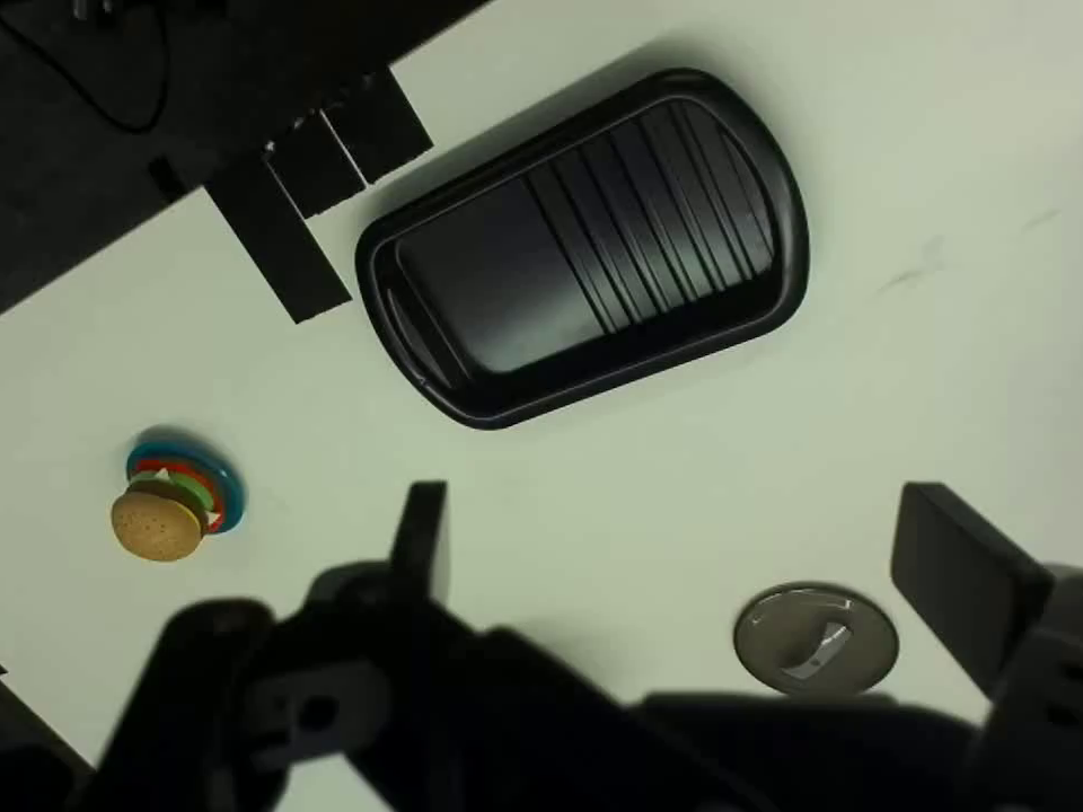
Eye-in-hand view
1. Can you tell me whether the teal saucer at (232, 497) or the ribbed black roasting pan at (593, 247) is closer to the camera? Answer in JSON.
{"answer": "ribbed black roasting pan"}
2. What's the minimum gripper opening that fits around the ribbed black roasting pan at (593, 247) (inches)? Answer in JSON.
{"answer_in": 6}
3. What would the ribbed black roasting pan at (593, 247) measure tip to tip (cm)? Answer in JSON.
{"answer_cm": 26}
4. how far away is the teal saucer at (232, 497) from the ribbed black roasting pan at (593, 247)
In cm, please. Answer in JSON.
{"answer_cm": 36}
